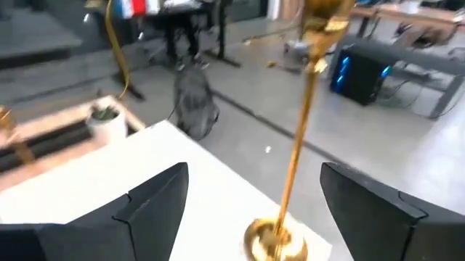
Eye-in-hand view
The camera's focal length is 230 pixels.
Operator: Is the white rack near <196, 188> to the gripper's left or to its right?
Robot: In the photo, the white rack near <196, 188> is found to the left of the gripper.
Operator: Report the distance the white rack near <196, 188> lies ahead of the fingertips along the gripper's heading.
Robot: Counting only the direction the gripper points, the white rack near <196, 188> is ahead of the jaw tips by 16.2 centimeters.
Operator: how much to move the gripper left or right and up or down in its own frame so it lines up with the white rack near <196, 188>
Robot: In the gripper frame, pointing the fingers straight at the white rack near <196, 188> calls for a shift of 6.3 centimeters left and 12.1 centimeters down.
